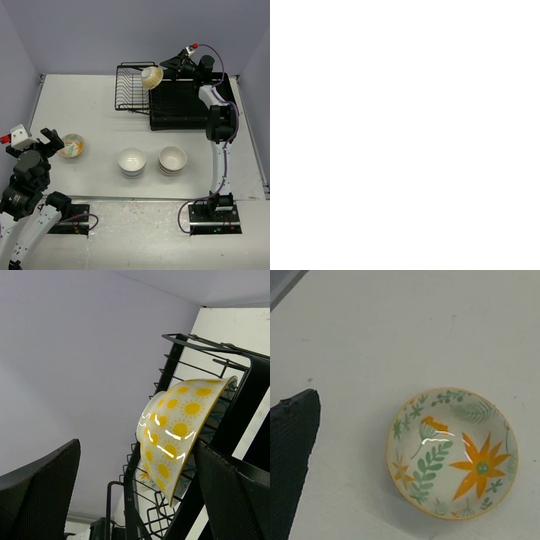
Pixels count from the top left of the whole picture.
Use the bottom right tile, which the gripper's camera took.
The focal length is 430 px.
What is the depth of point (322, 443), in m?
0.408
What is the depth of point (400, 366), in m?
0.473
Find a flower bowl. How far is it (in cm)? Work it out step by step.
Position in the image: (452, 452)
Edges: (387, 453), (518, 453)
Apparent size = 518 - 387 = 131 px
Actual size ~ 12.0 cm
Distance from the camera = focal length * actual size / apparent size = 430 * 12.0 / 131 = 39.4 cm
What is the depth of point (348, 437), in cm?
41.8
